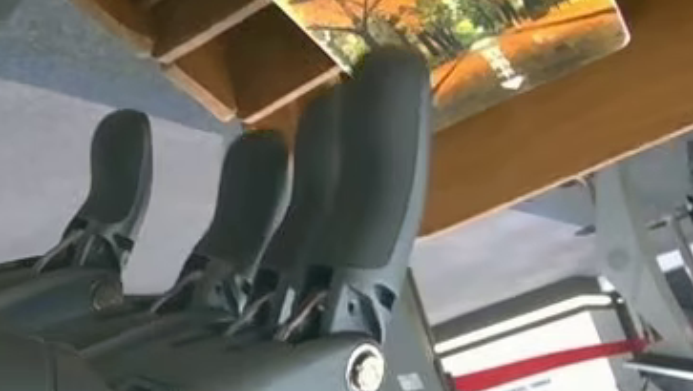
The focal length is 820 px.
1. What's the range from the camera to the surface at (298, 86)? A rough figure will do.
179 millimeters.
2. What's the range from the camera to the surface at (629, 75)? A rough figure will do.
196 millimeters.
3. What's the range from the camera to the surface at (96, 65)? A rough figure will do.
1727 millimeters.
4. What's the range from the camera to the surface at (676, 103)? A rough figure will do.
190 millimeters.
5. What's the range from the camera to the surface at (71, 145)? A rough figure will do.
1990 millimeters.
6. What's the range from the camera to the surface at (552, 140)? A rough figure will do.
202 millimeters.
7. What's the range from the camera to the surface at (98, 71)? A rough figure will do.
1749 millimeters.
